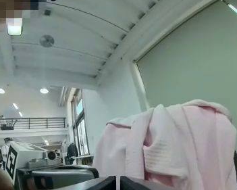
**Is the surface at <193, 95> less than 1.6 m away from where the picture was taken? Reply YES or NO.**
YES

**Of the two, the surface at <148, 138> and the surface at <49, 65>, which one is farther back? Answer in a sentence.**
The more distant is the surface at <49, 65>.

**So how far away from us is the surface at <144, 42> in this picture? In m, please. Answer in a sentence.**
I'd say 1.70 m.

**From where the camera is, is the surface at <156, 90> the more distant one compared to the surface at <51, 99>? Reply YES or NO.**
NO

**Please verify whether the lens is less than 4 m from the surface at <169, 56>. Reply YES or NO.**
YES

